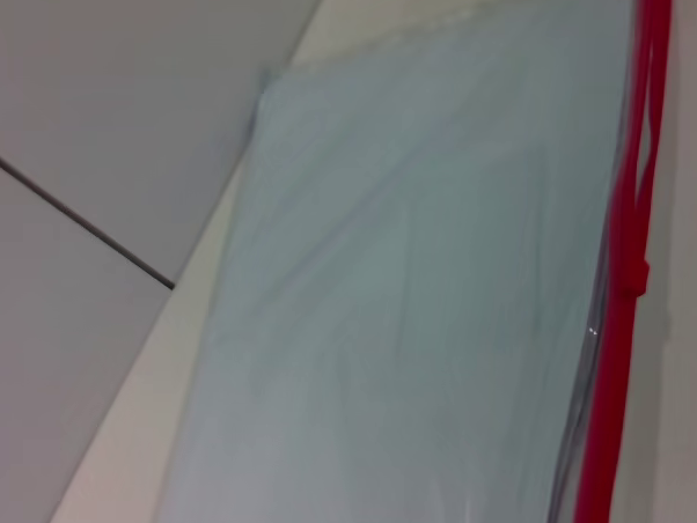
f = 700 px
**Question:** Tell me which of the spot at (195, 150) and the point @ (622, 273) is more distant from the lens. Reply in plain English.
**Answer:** Between the spot at (195, 150) and the point @ (622, 273), the one lying at greater depth is the spot at (195, 150).

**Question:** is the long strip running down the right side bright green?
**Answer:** no, it's red

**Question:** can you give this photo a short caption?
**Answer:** a pale, wrinkled plastic-looking bag lies on a cream surface next to grey panels.

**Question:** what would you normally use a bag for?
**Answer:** holding or carrying things

